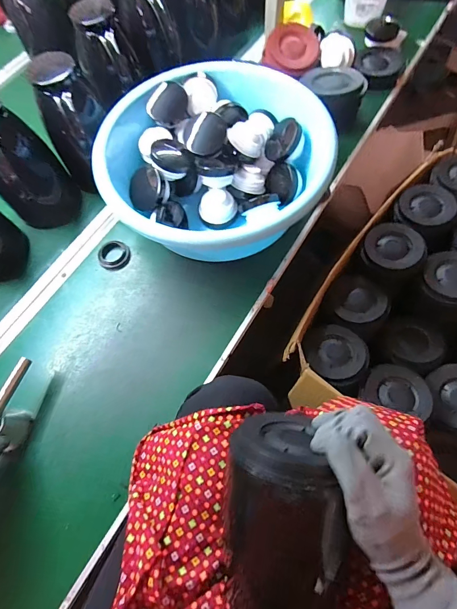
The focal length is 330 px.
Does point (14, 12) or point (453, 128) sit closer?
point (14, 12)

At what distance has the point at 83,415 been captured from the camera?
1.725 ft

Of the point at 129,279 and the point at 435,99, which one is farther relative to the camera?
the point at 435,99

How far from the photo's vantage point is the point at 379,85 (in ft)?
2.48

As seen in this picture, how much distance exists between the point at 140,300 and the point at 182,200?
0.686 feet

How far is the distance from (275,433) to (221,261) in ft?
1.10

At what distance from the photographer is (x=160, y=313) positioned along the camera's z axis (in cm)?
58.1

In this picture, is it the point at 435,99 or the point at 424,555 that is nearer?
the point at 424,555

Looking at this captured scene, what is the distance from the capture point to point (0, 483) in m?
0.49

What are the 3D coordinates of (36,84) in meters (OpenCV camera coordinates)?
(-0.307, -0.351, 0.535)

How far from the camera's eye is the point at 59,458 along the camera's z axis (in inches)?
19.73

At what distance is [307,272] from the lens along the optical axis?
968mm

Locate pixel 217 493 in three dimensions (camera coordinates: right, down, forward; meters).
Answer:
(-0.012, 0.210, 0.372)

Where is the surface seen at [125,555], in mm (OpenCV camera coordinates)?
(-110, 268, 357)

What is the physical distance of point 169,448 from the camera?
41.0 cm

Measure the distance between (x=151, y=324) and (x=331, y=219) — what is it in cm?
59.6

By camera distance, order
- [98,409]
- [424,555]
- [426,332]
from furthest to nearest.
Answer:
[426,332], [98,409], [424,555]

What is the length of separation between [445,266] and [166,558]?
670mm

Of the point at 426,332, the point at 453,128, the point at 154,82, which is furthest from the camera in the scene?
the point at 453,128

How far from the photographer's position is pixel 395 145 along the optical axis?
103.4cm

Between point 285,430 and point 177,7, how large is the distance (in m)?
0.88

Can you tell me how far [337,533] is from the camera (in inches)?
11.68

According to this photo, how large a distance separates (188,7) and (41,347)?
0.78 m
